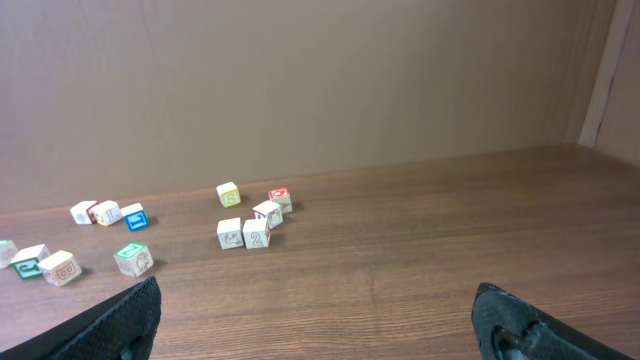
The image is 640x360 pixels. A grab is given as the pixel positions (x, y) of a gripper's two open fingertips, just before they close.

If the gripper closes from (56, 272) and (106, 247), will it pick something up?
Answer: No

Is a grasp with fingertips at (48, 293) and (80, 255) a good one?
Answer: Yes

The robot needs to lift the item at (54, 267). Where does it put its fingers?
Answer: [[33, 286], [88, 259]]

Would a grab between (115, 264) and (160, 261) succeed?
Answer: Yes

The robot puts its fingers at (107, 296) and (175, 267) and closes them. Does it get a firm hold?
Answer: No

